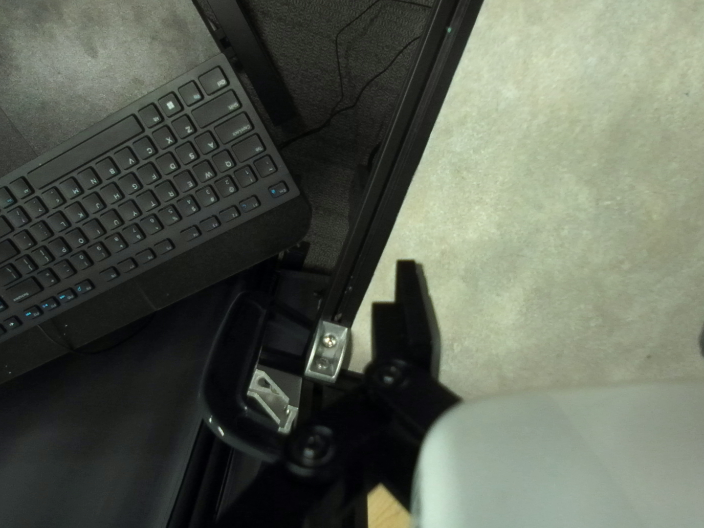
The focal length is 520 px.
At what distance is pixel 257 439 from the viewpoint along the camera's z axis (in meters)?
0.321

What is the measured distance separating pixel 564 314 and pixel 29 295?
0.461m

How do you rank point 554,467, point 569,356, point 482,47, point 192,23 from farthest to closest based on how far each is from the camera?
point 192,23 > point 569,356 > point 482,47 > point 554,467

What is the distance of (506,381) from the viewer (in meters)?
0.340

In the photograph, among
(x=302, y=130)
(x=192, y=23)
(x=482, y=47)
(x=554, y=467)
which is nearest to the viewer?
(x=554, y=467)

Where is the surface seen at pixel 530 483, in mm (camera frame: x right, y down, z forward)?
(23, 29, 68)

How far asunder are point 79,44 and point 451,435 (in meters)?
0.454

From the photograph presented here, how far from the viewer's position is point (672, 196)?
0.942 feet

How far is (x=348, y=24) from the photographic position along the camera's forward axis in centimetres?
106.4

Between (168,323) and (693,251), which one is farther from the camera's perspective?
(168,323)

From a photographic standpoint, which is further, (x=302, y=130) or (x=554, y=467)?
(x=302, y=130)

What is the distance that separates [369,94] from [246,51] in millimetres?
267

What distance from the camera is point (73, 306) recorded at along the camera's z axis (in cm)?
49.3

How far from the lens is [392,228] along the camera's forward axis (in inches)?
11.51

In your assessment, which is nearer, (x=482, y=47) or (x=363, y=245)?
(x=482, y=47)

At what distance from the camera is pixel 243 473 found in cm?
69.8

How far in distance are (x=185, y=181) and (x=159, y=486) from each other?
0.431 metres

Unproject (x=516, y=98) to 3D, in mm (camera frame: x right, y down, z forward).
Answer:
(82, -83, 263)

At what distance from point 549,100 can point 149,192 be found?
1.079ft

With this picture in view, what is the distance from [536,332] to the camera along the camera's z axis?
0.324 m

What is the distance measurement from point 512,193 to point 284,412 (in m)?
0.175

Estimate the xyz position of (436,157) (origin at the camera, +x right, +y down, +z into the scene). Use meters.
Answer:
(0.044, -0.056, 0.275)

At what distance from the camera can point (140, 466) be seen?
68.7cm
